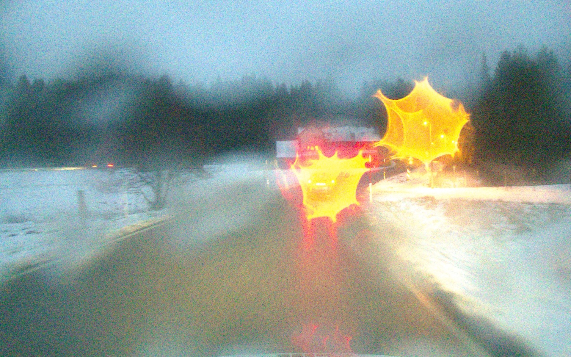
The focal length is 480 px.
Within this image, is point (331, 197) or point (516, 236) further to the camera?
point (331, 197)

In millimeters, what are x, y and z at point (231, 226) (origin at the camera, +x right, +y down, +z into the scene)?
(-1718, 1428, 14051)

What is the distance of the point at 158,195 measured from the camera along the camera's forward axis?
121 ft

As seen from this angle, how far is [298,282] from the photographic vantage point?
6.90 meters

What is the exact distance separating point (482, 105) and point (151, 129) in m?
61.1

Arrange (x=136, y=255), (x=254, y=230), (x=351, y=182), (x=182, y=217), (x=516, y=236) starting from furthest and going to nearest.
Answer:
(x=351, y=182) > (x=182, y=217) > (x=254, y=230) > (x=516, y=236) > (x=136, y=255)

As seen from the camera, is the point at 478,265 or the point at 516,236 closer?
the point at 478,265

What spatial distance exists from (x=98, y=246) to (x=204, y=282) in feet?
15.1

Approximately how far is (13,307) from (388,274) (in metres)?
5.29

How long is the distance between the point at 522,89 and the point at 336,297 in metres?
75.9

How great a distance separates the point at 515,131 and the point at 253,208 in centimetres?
6252

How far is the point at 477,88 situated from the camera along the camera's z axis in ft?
231

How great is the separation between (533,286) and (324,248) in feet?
13.6

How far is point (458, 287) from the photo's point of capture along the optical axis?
6.99 meters

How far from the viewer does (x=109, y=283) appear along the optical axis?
679 centimetres

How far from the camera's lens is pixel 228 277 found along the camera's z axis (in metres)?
7.24

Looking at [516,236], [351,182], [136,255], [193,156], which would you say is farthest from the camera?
[193,156]

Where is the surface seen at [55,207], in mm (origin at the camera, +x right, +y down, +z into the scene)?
(-21428, 2809, 43827)

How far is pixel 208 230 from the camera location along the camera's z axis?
1274 cm

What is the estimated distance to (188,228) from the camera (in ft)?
43.8

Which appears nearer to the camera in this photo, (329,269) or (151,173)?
(329,269)

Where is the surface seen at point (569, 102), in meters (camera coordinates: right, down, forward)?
(39.18, -9.82, 67.36)

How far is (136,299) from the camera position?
5.99 m
